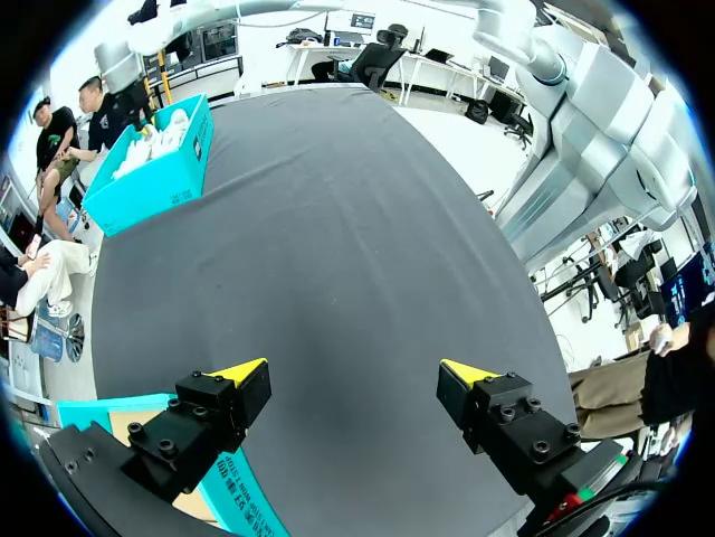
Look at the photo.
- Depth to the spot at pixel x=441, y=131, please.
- 2.258 m
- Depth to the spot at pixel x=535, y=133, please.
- 0.519 m
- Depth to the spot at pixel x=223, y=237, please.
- 0.384 m
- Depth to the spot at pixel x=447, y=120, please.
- 2.489 m
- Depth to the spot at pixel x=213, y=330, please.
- 0.310 m
